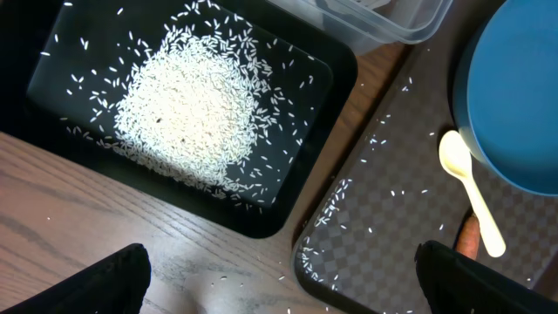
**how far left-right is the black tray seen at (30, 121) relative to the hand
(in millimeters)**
222 to the left

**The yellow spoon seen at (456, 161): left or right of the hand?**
right

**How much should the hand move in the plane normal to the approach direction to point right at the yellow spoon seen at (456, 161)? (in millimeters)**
183 to the right and 61 down

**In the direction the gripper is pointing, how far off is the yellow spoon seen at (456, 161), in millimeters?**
191

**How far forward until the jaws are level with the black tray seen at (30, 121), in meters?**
0.166

